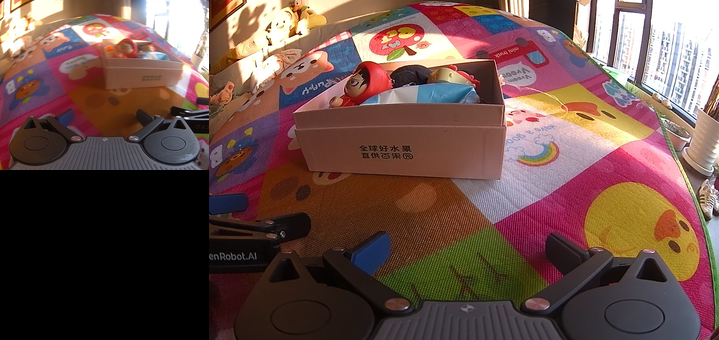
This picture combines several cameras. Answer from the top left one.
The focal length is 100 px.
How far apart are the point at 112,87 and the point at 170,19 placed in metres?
3.021

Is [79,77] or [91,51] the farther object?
[91,51]

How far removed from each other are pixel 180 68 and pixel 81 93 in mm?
238

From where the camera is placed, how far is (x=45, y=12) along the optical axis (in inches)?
34.95

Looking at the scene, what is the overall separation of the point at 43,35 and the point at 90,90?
1178 mm

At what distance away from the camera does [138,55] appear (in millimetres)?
196

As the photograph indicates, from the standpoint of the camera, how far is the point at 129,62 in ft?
0.552

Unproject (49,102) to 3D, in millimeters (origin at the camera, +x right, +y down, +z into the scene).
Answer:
(-109, 33, 169)

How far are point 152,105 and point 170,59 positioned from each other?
15.7 cm

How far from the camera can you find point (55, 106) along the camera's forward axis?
0.163 metres

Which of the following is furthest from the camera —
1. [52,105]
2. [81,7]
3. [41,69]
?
[81,7]

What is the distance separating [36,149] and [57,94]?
161mm

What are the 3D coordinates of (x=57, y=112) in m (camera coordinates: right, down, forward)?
(-0.083, 0.045, 0.154)

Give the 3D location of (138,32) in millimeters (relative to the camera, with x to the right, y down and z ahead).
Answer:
(197, -314, 483)

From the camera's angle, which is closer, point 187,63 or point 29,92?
point 29,92

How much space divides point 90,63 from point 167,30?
9.658 ft

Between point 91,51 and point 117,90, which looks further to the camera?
point 91,51

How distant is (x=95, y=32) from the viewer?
0.434 meters

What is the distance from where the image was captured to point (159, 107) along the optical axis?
161mm

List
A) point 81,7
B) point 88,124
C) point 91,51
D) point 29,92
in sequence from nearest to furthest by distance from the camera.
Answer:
point 88,124 < point 29,92 < point 91,51 < point 81,7

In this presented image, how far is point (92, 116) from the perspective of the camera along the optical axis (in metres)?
0.150

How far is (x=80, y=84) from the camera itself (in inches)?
8.54

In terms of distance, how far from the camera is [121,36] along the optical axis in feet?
1.468
